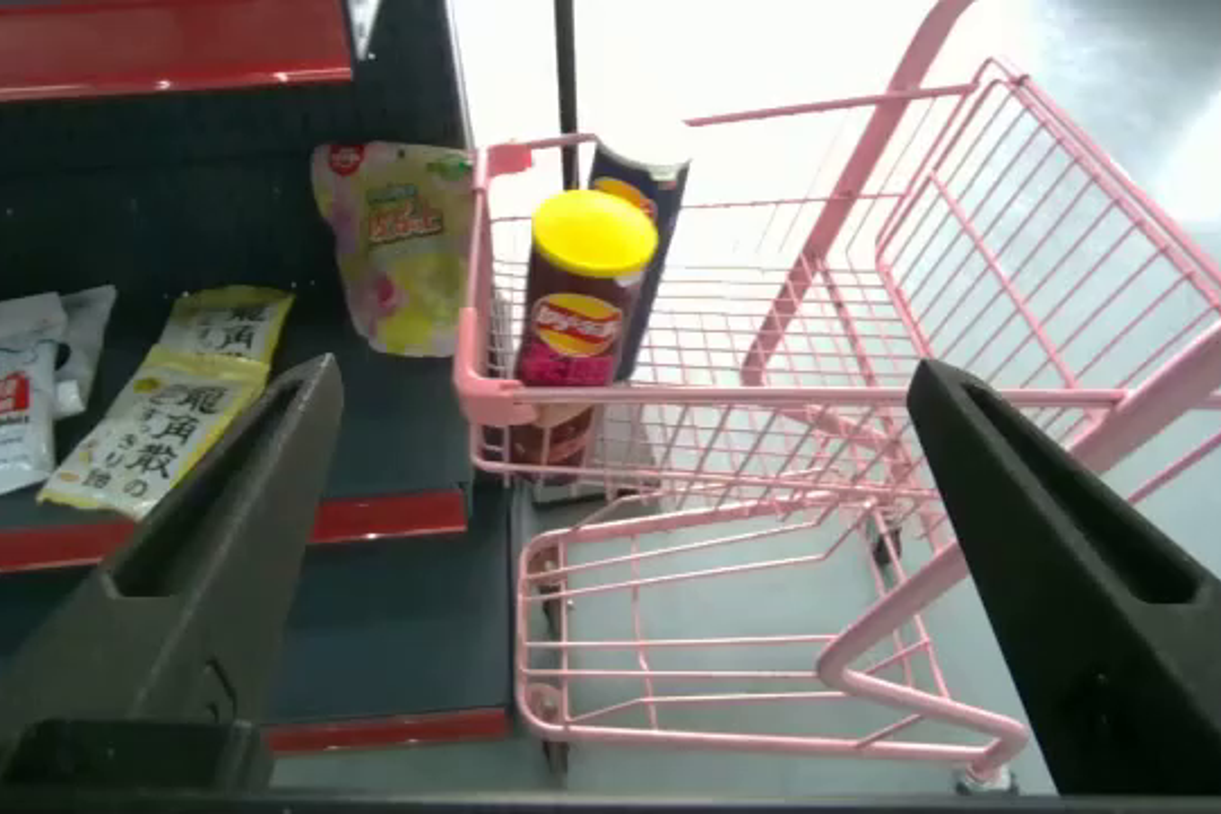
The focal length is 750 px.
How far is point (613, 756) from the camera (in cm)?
99.0
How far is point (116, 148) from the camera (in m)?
0.703
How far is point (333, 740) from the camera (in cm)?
93.7
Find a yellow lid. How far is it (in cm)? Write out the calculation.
Pixel: (595, 234)
Edges: (532, 234), (656, 234)
Apparent size = 656 - 532 = 124 px
Real size ≈ 6.7 cm
Distance from the camera = focal length × real size / apparent size = 750 × 6.7 / 124 = 40.5 cm
